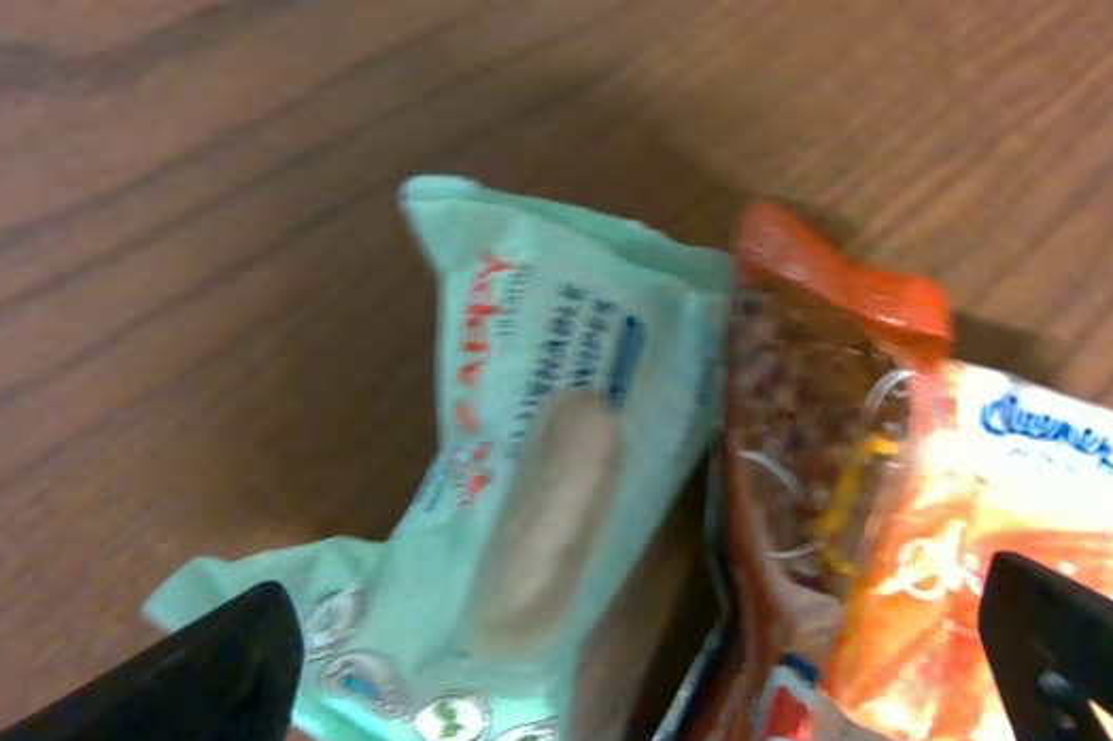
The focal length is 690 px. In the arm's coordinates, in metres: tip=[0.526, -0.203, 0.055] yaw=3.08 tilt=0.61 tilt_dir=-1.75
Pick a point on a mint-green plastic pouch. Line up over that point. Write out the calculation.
Mint-green plastic pouch: pixel (563, 468)
Going straight down, the gripper lands at: (610, 609)
Offset right in the picture: about -0.008 m
Offset up in the picture: about 0.024 m
Picture right, in the arm's axes = (cos(yaw), sin(yaw)) = (cos(3.08), sin(3.08)) = (-0.998, 0.062)
Picture up, in the arm's axes = (-sin(yaw), cos(yaw)) = (-0.062, -0.998)
Move = offset right * picture right + offset up * picture up = -0.008 * (-0.998, 0.062) + 0.024 * (-0.062, -0.998) = (0.006, -0.024) m
Target = tip + move = (0.526, -0.203) + (0.006, -0.024) = (0.532, -0.227) m
Distance to move = sqrt(0.006^2 + (-0.024)^2) = 0.025 m
Lined up before moving (within 0.02 m)? 0.025 >= 0.02, so no
